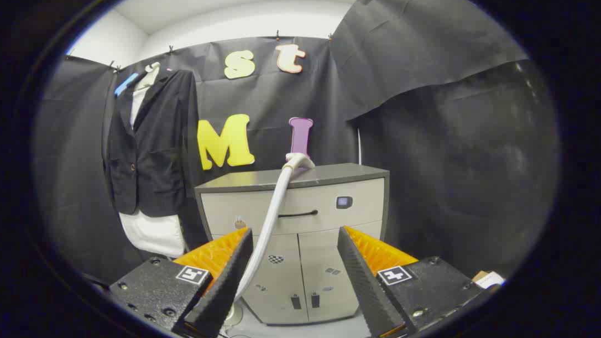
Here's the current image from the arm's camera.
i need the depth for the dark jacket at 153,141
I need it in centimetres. ~44.1 centimeters
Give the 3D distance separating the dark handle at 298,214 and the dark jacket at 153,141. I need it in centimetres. ~54.6 centimeters
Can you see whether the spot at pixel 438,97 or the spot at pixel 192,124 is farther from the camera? the spot at pixel 192,124
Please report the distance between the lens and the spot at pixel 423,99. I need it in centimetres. ~47.1 centimeters
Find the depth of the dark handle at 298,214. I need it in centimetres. ~44.0 centimeters
